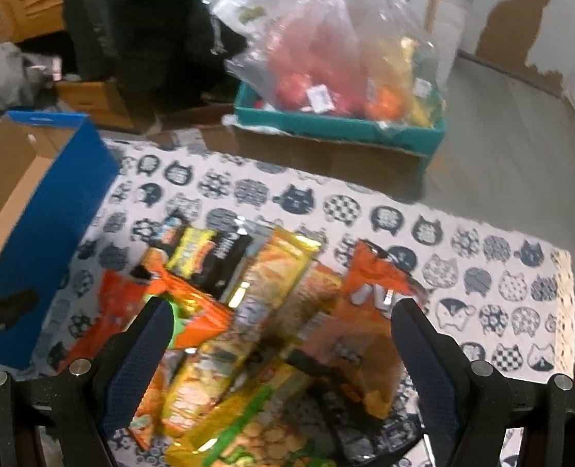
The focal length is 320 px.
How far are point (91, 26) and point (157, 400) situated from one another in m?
0.72

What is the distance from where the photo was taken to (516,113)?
3.472ft

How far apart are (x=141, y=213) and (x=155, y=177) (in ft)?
0.18

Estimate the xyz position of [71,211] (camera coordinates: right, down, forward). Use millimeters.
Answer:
(-260, -24, 321)

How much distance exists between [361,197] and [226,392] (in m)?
0.25

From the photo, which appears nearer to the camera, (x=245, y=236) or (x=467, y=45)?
(x=245, y=236)

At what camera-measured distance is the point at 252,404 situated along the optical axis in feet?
0.76

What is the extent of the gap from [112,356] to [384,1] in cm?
47.4

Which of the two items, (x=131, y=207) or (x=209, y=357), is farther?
(x=131, y=207)

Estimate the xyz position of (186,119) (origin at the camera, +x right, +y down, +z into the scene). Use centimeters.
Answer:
(-27.6, -30.9, 80.5)

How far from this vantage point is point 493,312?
30.7 centimetres

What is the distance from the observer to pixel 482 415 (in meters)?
0.06

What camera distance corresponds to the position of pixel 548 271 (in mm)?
305

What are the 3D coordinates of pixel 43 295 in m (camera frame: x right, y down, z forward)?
(-0.289, 0.078, 0.294)

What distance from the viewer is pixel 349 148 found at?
1.699 ft

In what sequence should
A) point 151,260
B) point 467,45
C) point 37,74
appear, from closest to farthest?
point 151,260 → point 37,74 → point 467,45

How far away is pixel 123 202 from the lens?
368 mm

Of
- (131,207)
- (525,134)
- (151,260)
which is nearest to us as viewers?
(151,260)

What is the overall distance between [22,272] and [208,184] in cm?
24.9

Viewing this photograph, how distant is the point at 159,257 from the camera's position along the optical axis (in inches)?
12.06

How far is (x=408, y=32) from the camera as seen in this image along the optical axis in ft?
1.27

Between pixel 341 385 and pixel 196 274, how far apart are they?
163 mm

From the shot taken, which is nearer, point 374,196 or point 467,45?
point 374,196
